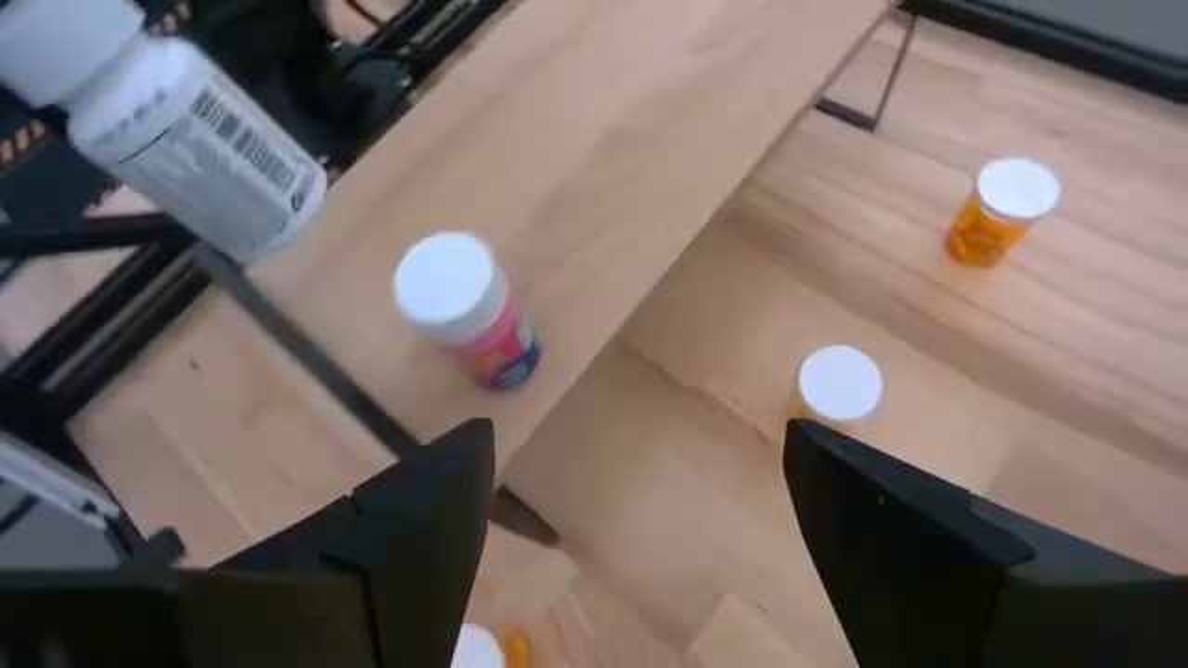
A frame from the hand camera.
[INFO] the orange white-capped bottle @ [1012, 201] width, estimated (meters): 0.041
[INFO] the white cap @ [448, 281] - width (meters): 0.042
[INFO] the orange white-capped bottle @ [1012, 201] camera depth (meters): 0.361
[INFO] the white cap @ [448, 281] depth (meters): 0.218
